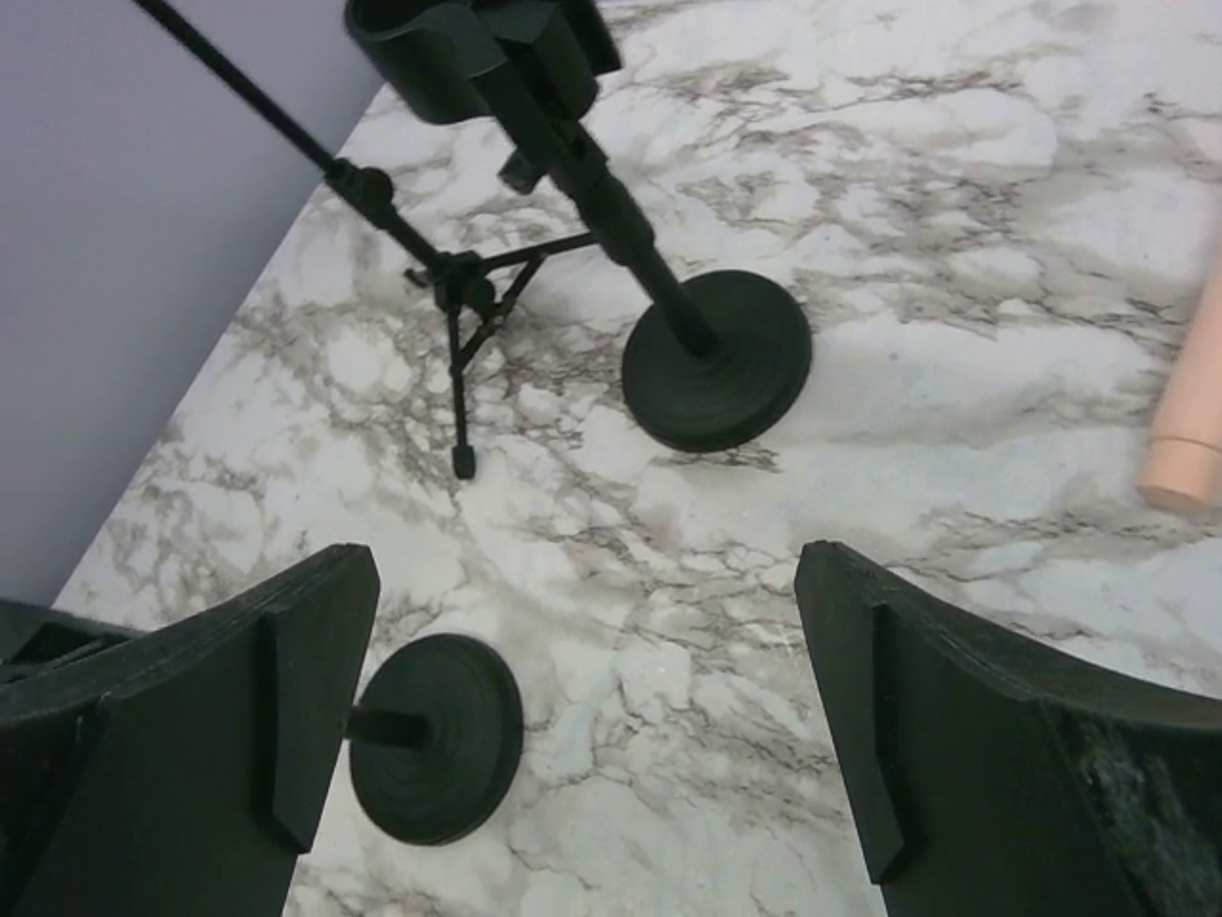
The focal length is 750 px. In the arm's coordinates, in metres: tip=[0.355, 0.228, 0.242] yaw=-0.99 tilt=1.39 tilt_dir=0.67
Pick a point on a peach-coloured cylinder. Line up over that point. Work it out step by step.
Peach-coloured cylinder: at (1180, 476)
Going straight down, the gripper lands at: (828, 725)
Offset right in the picture ~ 0.151 m
Offset up in the picture ~ 0.074 m
Picture right, in the arm's axes = (cos(yaw), sin(yaw)) = (cos(-0.99), sin(-0.99)) = (0.549, -0.836)
Picture up, in the arm's axes = (-sin(yaw), cos(yaw)) = (0.836, 0.549)
Move = offset right * picture right + offset up * picture up = 0.151 * (0.549, -0.836) + 0.074 * (0.836, 0.549) = (0.145, -0.086) m
Goal = tip + move = (0.355, 0.228) + (0.145, -0.086) = (0.500, 0.142) m
Length of the move = sqrt(0.145**2 + (-0.086)**2) = 0.169 m
Already lined up (within 0.02 m)? 0.169 >= 0.02, so no
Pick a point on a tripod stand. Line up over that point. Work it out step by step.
Tripod stand: at (455, 276)
Going straight down, the gripper lands at: (828, 725)
Offset right in the picture ~ -0.171 m
Offset up in the picture ~ 0.266 m
Picture right, in the arm's axes = (cos(yaw), sin(yaw)) = (cos(-0.99), sin(-0.99)) = (0.549, -0.836)
Picture up, in the arm's axes = (-sin(yaw), cos(yaw)) = (0.836, 0.549)
Move = offset right * picture right + offset up * picture up = -0.171 * (0.549, -0.836) + 0.266 * (0.836, 0.549) = (0.128, 0.289) m
Goal = tip + move = (0.355, 0.228) + (0.128, 0.289) = (0.483, 0.517) m
Length of the move = sqrt(0.128**2 + 0.289**2) = 0.316 m
Already lined up (within 0.02 m)? 0.316 >= 0.02, so no
